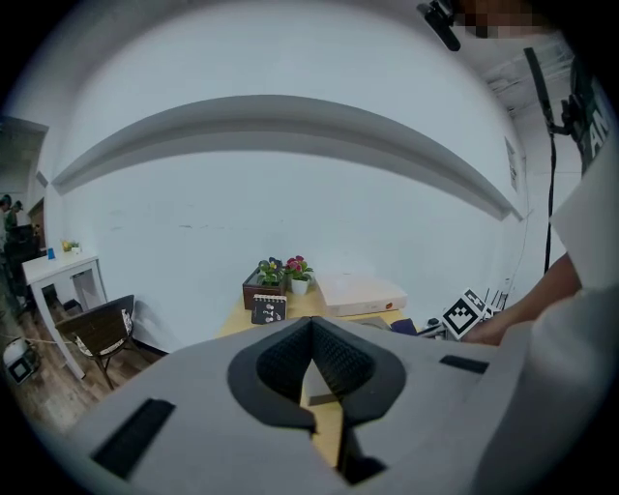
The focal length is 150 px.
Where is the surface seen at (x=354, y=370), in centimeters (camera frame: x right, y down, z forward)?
(2.4, 6.6, 6.2)

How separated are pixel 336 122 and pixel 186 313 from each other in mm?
1182

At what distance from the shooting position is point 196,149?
0.480 metres

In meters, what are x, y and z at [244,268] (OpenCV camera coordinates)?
(-0.290, 0.094, 0.612)

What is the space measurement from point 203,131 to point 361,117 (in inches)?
26.44

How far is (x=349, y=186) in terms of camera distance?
59.6 cm

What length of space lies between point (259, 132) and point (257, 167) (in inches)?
6.20

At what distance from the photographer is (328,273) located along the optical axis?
66.5 centimetres

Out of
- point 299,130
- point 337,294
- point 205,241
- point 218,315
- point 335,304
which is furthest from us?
point 218,315

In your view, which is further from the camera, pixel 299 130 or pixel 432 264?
pixel 432 264

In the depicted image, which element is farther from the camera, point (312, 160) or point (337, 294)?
point (312, 160)

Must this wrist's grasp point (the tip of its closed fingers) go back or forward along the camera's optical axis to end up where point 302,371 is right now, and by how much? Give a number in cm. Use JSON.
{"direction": "back", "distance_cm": 2.2}

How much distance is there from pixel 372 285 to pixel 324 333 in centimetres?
52.9

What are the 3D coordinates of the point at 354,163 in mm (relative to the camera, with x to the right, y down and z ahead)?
(196, -367, 576)

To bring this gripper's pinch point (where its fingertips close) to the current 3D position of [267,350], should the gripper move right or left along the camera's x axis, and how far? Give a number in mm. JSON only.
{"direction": "left", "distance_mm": 29}

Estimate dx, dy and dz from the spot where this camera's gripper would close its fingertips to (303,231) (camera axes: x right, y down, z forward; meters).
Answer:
(-0.036, -0.120, 0.505)

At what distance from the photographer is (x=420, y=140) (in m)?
0.474

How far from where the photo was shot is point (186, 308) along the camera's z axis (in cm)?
61.2

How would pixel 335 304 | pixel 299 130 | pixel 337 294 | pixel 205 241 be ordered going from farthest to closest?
pixel 205 241 > pixel 299 130 > pixel 337 294 > pixel 335 304

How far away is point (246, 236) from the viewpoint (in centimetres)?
58.9

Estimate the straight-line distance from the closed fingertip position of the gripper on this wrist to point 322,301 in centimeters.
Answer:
38.4

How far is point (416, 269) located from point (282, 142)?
3.065 feet

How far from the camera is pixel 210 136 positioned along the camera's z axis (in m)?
0.476

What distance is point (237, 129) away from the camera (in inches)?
19.15

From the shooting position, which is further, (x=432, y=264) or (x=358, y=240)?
(x=432, y=264)

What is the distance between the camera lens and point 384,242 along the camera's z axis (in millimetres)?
667

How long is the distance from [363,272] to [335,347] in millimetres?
657
